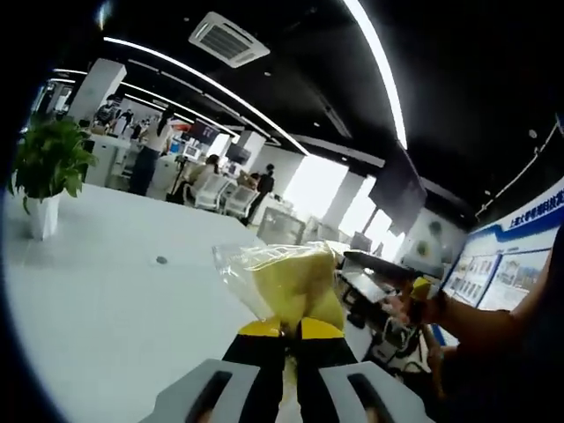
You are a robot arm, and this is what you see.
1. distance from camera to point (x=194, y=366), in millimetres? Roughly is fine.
235 mm
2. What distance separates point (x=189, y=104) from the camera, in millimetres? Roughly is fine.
4150 mm
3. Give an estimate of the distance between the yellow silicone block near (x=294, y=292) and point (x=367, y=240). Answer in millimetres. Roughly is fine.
1022 mm
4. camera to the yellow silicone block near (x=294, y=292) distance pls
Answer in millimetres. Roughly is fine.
111 mm
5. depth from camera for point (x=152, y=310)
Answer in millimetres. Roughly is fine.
287 mm
